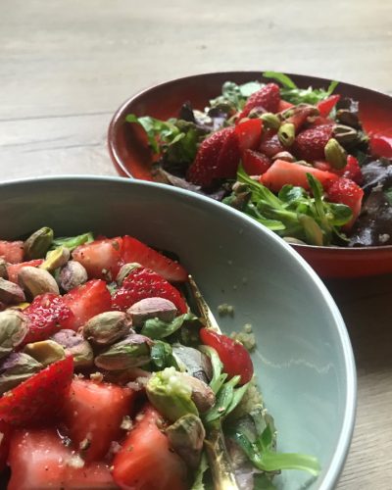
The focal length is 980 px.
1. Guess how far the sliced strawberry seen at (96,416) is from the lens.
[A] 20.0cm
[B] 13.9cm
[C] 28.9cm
C
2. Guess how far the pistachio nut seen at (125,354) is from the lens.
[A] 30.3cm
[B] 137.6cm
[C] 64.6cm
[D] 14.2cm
A
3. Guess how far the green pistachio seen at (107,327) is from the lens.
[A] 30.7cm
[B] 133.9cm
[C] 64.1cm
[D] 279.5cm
A
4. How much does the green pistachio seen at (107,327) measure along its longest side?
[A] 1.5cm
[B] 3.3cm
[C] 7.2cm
A
